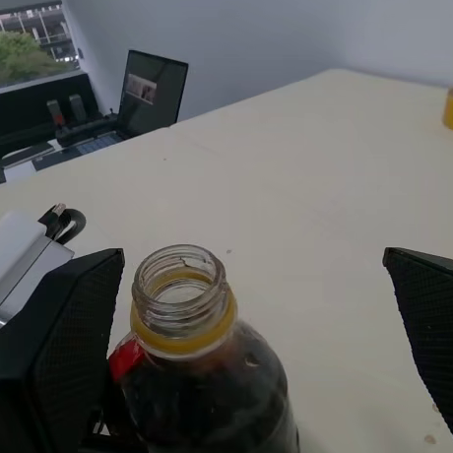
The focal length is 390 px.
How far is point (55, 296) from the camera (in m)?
0.070
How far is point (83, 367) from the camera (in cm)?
7.3
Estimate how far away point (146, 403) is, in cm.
12.0
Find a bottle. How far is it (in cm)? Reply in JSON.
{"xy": [203, 381], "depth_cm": 11.6}
